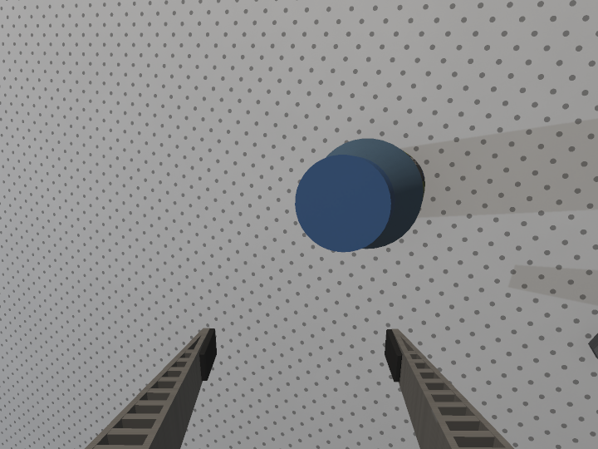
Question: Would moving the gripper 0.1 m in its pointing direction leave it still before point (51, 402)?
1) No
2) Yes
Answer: 2)

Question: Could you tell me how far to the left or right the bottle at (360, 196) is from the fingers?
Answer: right 0.018 m

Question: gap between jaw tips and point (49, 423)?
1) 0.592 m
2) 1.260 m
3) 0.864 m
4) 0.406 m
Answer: 4)

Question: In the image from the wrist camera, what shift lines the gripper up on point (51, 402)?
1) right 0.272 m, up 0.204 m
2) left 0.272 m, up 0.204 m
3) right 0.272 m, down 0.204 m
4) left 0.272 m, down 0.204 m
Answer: 4)

